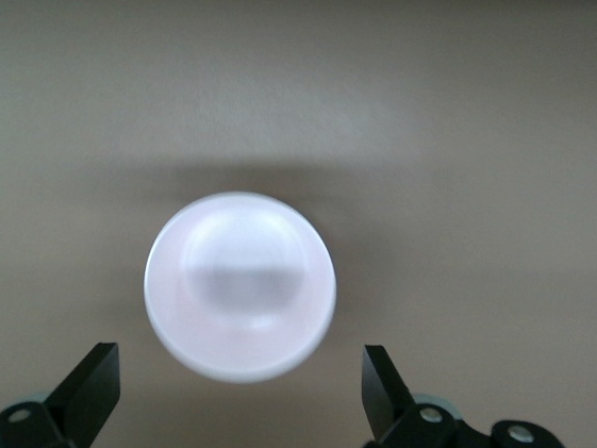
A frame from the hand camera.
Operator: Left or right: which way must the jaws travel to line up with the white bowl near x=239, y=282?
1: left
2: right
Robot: 1
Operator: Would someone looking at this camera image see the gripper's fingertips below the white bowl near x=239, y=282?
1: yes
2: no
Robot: 1
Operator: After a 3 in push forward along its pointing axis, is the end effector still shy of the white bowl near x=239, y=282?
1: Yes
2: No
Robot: 1
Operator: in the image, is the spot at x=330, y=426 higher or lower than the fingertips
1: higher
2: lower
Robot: 2
